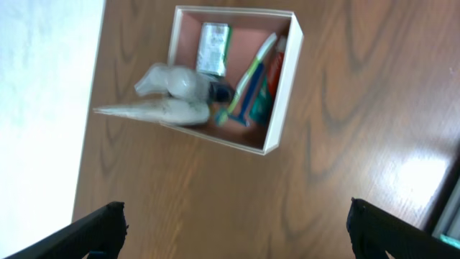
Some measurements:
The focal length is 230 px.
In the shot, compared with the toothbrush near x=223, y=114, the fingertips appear lower.
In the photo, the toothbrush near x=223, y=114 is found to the left of the gripper.
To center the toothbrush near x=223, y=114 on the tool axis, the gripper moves 16 mm to the left and 98 mm down.
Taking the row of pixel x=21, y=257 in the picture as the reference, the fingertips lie above it.
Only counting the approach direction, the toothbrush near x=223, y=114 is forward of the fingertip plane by 343 mm.
